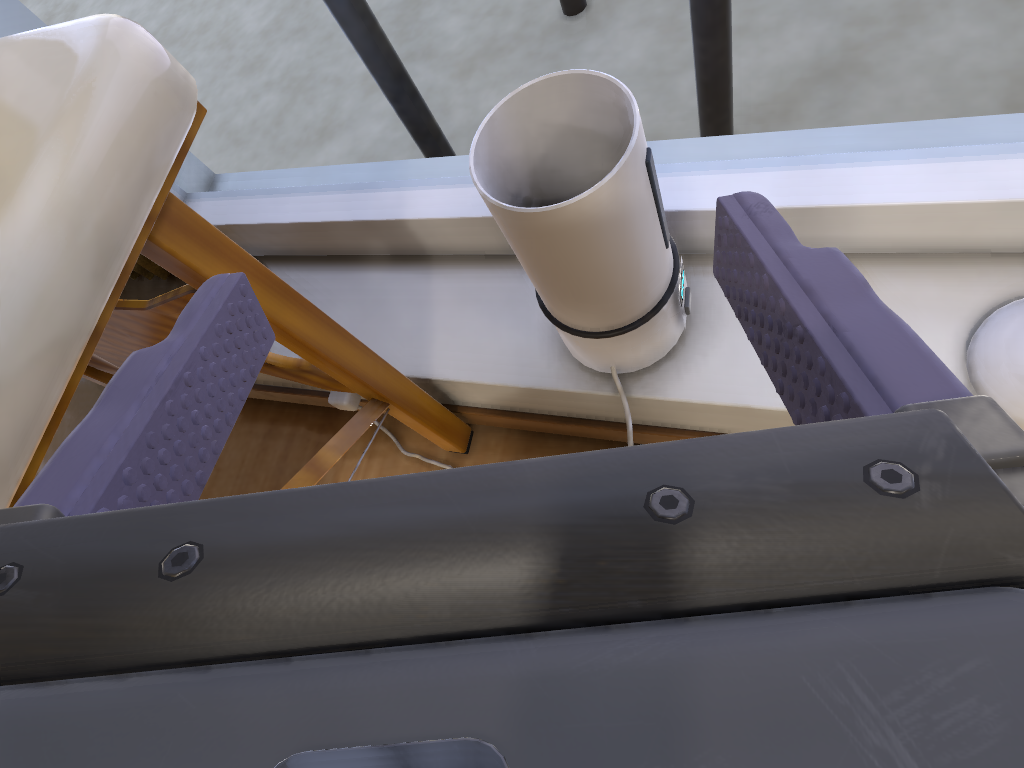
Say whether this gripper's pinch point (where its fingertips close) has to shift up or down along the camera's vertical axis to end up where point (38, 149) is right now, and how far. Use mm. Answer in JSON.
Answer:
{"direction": "up", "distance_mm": 104}

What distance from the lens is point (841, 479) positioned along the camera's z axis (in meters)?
0.06

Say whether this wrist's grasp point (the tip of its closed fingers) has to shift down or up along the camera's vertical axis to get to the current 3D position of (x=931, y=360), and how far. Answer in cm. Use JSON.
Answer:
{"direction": "down", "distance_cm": 2.4}

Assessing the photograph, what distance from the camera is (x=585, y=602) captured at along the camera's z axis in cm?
5.4

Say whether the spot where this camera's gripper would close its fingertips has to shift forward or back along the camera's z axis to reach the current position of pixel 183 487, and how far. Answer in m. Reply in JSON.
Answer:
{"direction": "back", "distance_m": 0.036}

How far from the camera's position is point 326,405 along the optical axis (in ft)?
3.34

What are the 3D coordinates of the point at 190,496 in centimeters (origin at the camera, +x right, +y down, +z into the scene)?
(-6.0, 2.1, 11.7)

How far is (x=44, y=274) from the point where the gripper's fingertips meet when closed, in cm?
31.1

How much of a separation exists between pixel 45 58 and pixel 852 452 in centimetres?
50.7

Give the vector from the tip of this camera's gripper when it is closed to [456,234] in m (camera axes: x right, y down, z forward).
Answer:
(-0.065, -0.168, 0.658)

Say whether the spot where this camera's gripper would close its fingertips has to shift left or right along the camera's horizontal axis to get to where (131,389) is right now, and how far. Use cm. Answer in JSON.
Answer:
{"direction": "left", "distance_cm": 6.3}

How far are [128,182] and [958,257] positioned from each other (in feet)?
2.40

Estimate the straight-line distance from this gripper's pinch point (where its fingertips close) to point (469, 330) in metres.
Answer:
0.66

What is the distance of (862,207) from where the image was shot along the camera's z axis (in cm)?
59.8

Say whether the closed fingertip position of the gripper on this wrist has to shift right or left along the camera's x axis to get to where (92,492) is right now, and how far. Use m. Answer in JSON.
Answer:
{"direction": "left", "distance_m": 0.057}

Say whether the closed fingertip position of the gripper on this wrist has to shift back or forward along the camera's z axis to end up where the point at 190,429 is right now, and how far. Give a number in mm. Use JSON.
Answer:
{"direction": "back", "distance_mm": 31}

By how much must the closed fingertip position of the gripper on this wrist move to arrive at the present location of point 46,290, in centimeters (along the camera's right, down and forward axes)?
(-24.6, -2.4, 18.8)

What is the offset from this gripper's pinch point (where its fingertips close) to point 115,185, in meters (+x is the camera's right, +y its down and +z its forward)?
(-0.228, -0.091, 0.218)

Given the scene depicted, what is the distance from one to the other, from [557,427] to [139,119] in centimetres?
58.3

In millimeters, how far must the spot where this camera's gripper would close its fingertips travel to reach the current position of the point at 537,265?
387
